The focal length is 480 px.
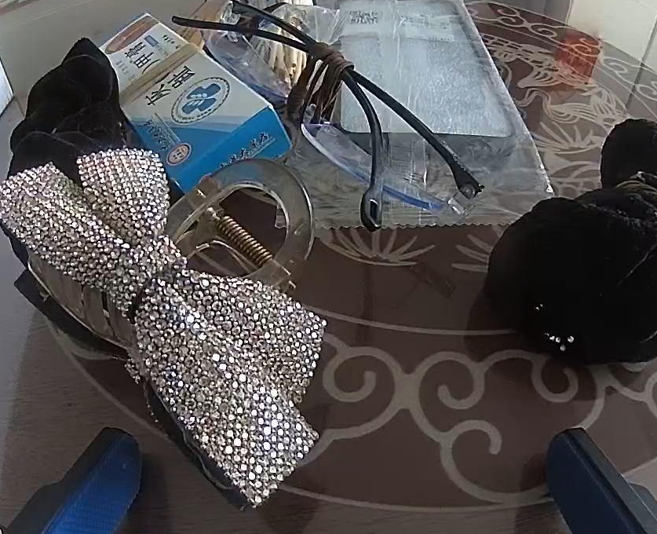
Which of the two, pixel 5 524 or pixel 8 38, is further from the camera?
pixel 8 38

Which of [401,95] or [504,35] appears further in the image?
[504,35]

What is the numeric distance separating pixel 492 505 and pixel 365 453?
0.035 meters

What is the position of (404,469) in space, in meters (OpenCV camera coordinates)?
(0.019, 0.050, 0.111)

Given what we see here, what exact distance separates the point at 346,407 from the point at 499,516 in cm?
4.9

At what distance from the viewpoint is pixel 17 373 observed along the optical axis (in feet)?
0.425

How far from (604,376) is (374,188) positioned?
0.088 meters

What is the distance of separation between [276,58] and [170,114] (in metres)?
0.053

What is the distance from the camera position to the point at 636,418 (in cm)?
11.5

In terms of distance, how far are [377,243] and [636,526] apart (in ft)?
0.376

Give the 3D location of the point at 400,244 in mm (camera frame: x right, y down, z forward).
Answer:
(24, -7, 158)

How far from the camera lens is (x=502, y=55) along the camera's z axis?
251mm

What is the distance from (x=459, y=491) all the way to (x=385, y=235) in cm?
8.5

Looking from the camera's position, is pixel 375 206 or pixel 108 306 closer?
pixel 108 306

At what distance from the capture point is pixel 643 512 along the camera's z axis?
0.067m

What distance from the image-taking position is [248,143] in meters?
0.156

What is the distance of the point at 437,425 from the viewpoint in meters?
0.119

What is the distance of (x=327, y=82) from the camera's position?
0.159m

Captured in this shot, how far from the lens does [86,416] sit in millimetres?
121

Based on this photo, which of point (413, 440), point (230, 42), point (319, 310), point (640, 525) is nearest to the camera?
point (640, 525)

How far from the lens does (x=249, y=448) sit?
0.265 ft

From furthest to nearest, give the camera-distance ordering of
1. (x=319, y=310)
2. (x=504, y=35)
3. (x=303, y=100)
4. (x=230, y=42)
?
(x=504, y=35)
(x=230, y=42)
(x=303, y=100)
(x=319, y=310)

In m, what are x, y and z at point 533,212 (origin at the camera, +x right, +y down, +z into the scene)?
(0.054, -0.015, 0.120)
